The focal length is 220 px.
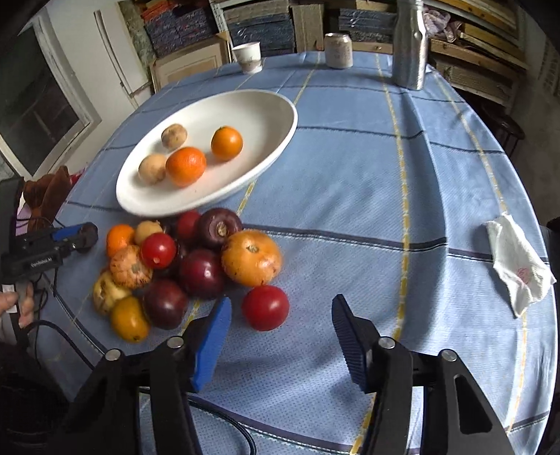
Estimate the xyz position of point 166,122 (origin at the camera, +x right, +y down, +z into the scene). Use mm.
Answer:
(-196, -184, 323)

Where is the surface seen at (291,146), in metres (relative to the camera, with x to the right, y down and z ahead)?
(0.014, -0.100, 0.265)

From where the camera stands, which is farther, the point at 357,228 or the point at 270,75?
the point at 270,75

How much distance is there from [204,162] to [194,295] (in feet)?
0.487

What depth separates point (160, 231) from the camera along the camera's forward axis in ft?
0.552

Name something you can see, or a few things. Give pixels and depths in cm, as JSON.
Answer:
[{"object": "red tomato", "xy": [265, 307], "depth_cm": 13.6}]

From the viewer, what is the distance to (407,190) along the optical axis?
0.198m

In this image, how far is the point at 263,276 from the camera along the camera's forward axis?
150 millimetres

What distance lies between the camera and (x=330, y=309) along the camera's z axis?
0.153 meters

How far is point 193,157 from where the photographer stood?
0.222 m

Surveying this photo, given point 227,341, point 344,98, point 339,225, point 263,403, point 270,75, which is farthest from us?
point 270,75

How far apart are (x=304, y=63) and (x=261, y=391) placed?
0.653 meters

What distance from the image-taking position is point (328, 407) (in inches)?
4.26

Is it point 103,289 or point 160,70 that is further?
point 160,70

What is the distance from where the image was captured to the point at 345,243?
7.10 inches

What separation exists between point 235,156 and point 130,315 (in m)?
0.198

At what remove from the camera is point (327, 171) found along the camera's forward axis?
231mm

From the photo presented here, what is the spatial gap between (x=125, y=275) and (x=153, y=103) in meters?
0.629
